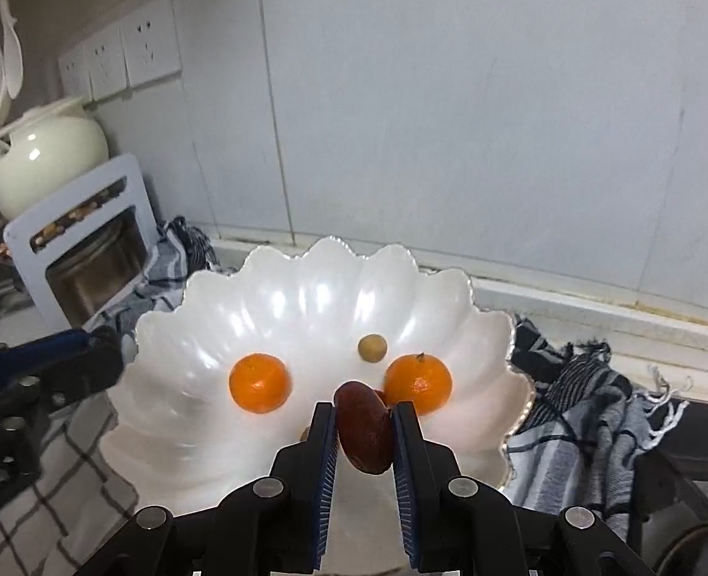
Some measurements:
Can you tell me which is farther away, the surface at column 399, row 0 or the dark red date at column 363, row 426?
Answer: the surface at column 399, row 0
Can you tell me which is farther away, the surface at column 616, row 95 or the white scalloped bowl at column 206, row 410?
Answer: the white scalloped bowl at column 206, row 410
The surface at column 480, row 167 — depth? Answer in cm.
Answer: 28.3 cm
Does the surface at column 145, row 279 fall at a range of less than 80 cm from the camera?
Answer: yes
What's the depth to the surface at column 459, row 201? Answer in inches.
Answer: 12.1 in
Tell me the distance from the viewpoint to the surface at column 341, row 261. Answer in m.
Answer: 0.346 m
